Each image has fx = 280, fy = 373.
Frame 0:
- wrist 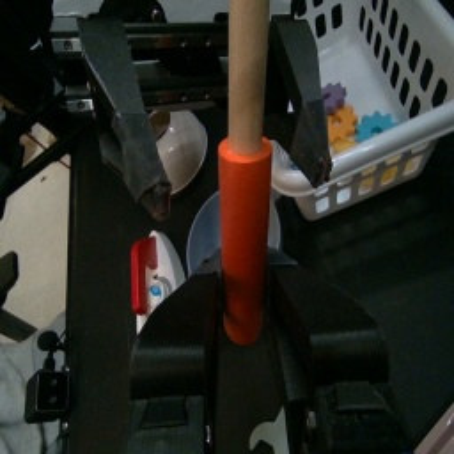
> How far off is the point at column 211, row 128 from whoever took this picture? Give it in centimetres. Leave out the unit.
58.1
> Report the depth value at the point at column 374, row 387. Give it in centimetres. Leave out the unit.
7.1
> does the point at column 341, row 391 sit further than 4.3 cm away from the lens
yes
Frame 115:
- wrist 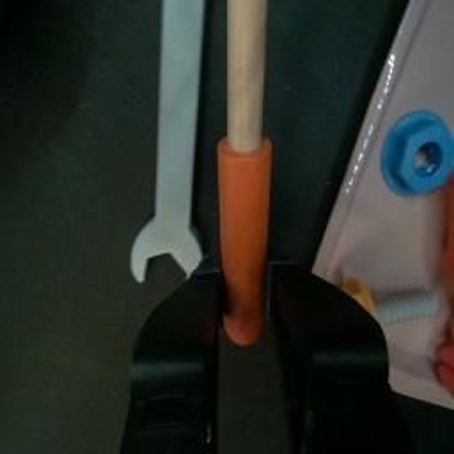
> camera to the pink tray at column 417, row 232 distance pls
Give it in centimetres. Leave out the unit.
15.0
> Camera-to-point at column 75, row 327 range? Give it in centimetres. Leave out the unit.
18.3
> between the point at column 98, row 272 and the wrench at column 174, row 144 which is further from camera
point at column 98, row 272
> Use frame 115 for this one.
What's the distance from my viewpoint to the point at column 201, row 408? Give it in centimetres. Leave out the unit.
7.2
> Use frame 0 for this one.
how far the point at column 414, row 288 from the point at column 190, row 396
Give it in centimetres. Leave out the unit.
33.9
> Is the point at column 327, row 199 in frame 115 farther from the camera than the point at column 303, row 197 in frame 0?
no
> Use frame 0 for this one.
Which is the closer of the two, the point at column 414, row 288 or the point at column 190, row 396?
point at column 190, row 396
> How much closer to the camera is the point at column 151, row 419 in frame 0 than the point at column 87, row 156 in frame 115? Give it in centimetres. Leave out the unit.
8.4
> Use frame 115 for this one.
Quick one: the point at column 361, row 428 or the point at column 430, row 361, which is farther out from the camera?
point at column 430, row 361
